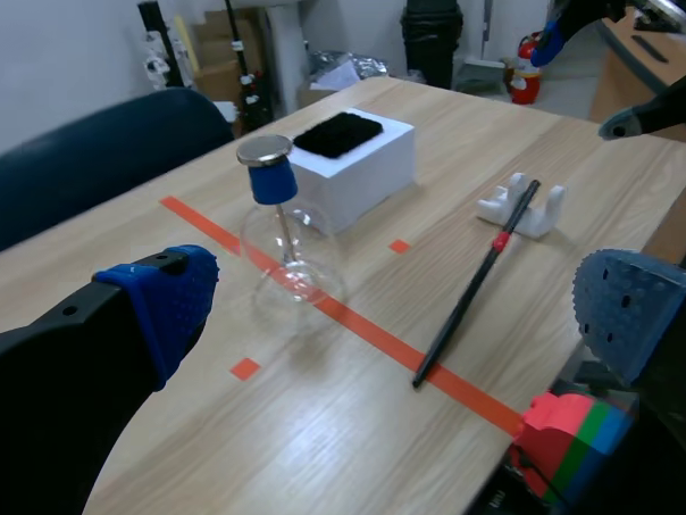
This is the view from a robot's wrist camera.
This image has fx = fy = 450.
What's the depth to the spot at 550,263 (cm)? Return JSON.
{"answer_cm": 46.1}
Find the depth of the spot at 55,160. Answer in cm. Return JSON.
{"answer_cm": 64.2}
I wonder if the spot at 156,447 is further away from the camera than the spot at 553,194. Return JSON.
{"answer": false}
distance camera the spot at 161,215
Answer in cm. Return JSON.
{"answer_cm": 60.0}
